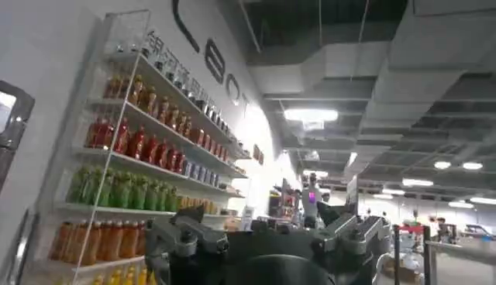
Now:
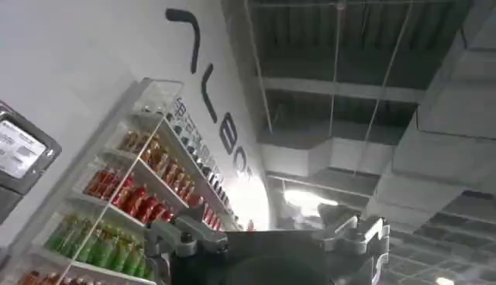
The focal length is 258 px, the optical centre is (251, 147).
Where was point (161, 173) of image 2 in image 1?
[155, 114]
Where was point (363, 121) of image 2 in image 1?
[355, 21]
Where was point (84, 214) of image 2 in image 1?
[92, 166]
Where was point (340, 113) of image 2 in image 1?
[329, 15]
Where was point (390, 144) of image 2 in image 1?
[385, 40]
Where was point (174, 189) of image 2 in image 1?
[172, 127]
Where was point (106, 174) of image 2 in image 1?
[100, 125]
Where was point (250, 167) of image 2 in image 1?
[245, 93]
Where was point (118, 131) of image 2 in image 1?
[97, 78]
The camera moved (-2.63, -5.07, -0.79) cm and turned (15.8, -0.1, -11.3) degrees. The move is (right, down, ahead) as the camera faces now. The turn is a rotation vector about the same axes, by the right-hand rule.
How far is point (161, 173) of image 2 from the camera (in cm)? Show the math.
Same point in image 1: (155, 114)
Lens distortion: small
Corrected for the turn = (155, 114) rotated by (-15.8, 0.1, 11.3) degrees = (157, 167)
Parallax in y = 167 - 173 = -6 px, too small to triangulate
Estimated depth: about 192.6 cm
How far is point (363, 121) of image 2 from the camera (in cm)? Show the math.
Same point in image 1: (355, 21)
Lens distortion: small
Corrected for the turn = (355, 21) rotated by (-15.8, 0.1, 11.3) degrees = (362, 120)
Parallax in x = 362 - 363 = -1 px, too small to triangulate
Estimated depth: about 479.8 cm
